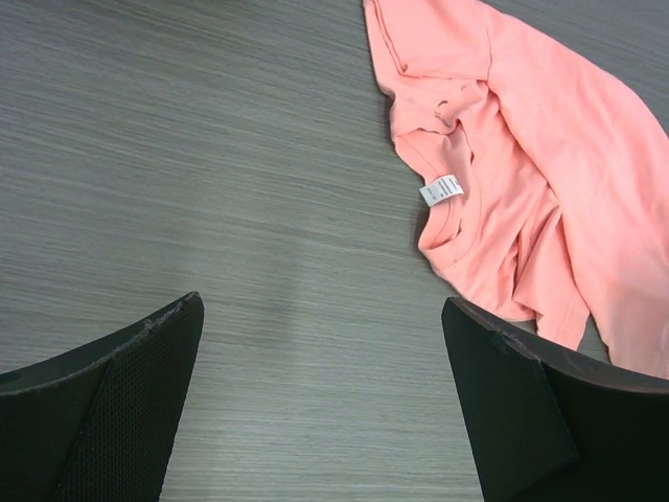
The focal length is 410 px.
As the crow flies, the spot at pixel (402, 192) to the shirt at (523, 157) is 15.0 centimeters.
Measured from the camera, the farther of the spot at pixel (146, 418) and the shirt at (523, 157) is the shirt at (523, 157).
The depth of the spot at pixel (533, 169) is 43.2 centimeters.
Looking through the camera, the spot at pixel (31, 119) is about 30.8 centimeters away.
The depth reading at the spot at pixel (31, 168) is 30.2 centimeters.
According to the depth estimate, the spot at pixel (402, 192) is 38.4 centimeters from the camera.
